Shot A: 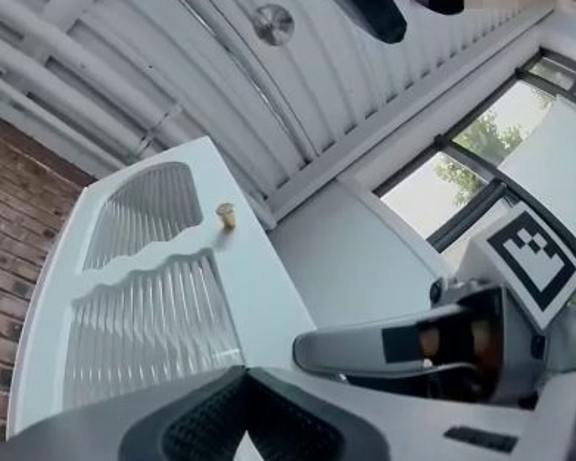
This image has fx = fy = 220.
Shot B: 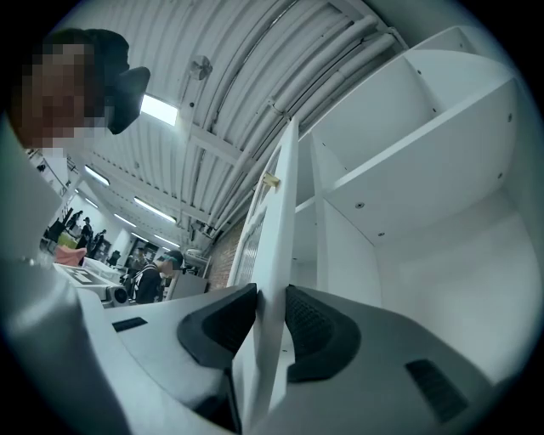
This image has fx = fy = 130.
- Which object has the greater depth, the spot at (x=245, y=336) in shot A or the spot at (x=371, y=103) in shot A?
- the spot at (x=371, y=103) in shot A
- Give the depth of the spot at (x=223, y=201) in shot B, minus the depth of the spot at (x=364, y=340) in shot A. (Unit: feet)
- 5.5 feet
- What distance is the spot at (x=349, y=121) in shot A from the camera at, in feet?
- about 6.1 feet
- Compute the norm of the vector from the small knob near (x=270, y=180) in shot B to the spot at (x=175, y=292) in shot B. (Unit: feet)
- about 7.8 feet
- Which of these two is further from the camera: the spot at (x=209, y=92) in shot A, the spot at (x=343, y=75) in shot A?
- the spot at (x=343, y=75) in shot A
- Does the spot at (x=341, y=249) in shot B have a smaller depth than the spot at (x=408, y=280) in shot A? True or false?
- true
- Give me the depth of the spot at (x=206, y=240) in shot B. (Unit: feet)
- about 11.1 feet
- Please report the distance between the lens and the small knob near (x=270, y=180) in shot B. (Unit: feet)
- about 0.5 feet
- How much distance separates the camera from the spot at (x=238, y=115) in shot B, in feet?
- about 3.8 feet
